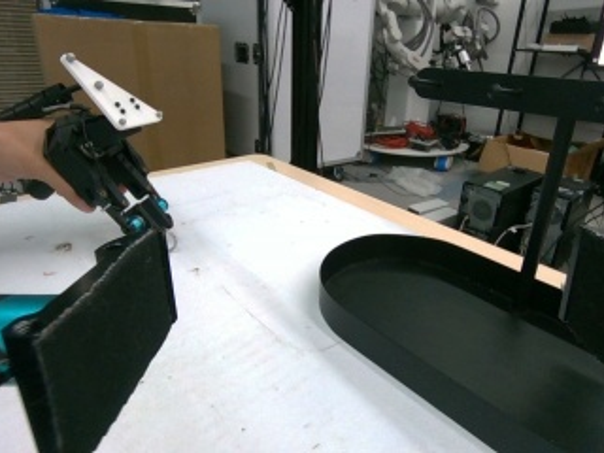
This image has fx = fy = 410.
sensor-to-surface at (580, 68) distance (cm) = 267
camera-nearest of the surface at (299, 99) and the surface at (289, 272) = surface at (289, 272)
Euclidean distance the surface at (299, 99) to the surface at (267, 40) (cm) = 27
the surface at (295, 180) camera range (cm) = 66
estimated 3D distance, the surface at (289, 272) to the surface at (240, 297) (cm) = 6
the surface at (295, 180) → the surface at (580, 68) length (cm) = 294
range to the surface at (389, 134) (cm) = 296
